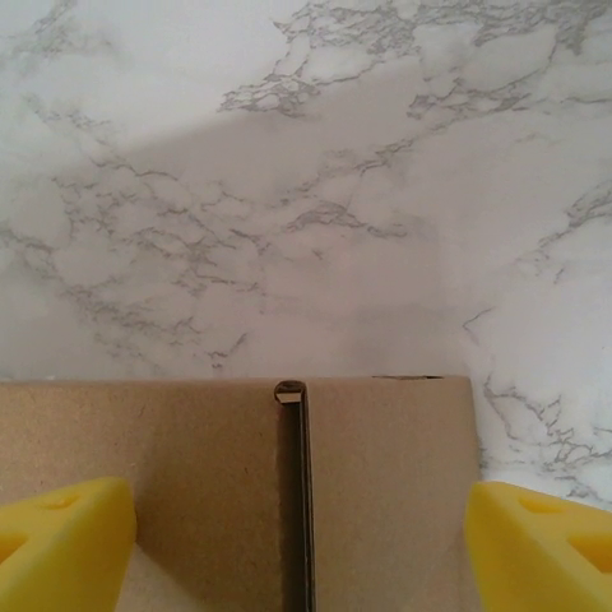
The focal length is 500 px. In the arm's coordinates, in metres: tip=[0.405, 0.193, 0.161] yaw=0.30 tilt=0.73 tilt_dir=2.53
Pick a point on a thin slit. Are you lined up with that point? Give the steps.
Thin slit: at (297, 483)
Going straight down, the gripper lands at: (298, 503)
Gap right in the image ≈ 0.004 m
Gap up in the image ≈ 0.005 m
Image right, in the arm's axes = (cos(yaw), sin(yaw)) = (cos(0.30), sin(0.30)) = (0.955, 0.296)
Image up, in the arm's axes = (-sin(yaw), cos(yaw)) = (-0.296, 0.955)
Move = gap right * image right + gap up * image up = 0.004 * (0.955, 0.296) + 0.005 * (-0.296, 0.955) = (0.002, 0.006) m
Target = tip + move = (0.405, 0.193) + (0.002, 0.006) = (0.407, 0.199) m
Distance to move = sqrt(0.002^2 + 0.006^2) = 0.006 m
Lined up (within 0.02 m)? 0.006 < 0.02, so yes
